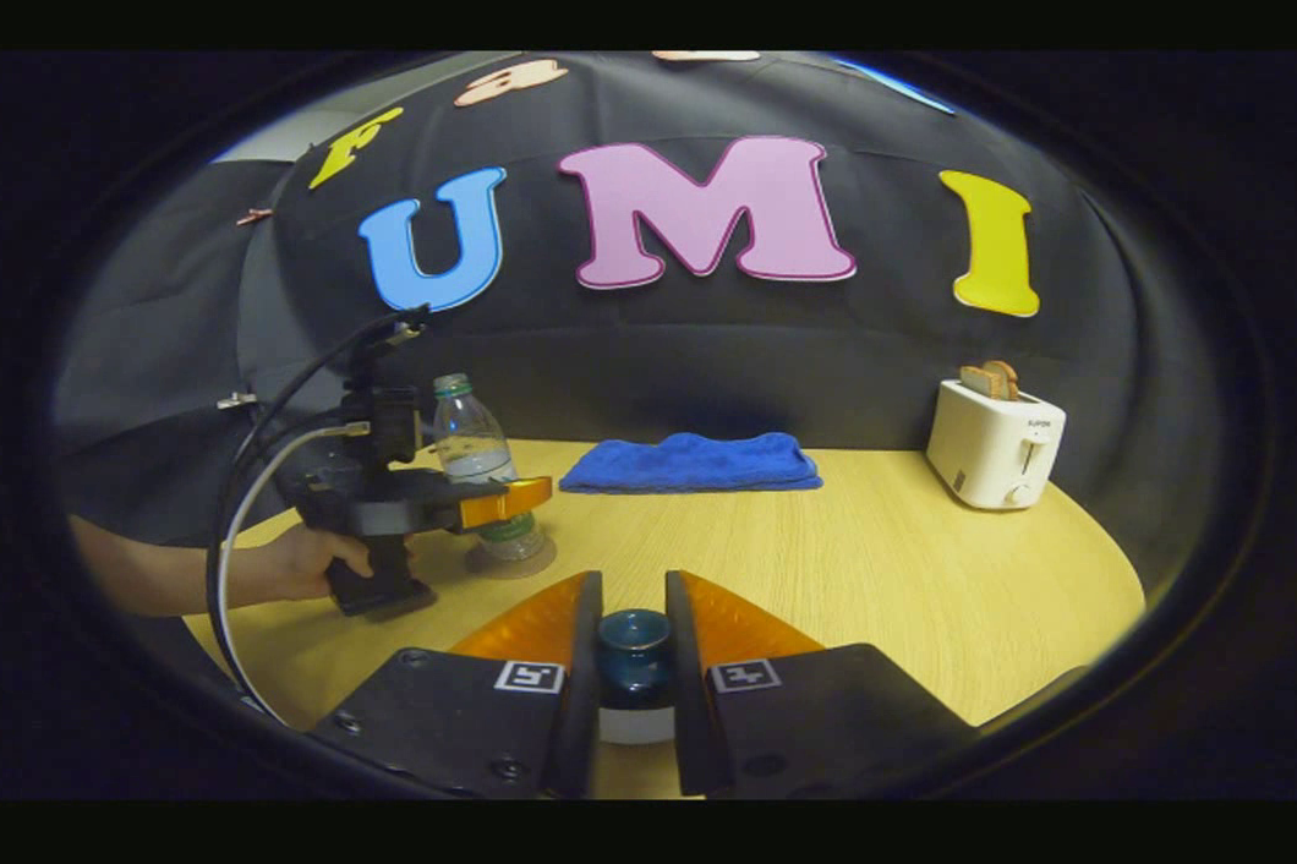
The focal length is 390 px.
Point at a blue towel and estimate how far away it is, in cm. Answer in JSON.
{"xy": [691, 464], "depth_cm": 56.1}
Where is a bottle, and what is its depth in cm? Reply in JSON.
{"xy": [474, 448], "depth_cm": 32.7}
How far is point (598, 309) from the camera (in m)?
0.566
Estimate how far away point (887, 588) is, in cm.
28.1
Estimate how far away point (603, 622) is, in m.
0.106
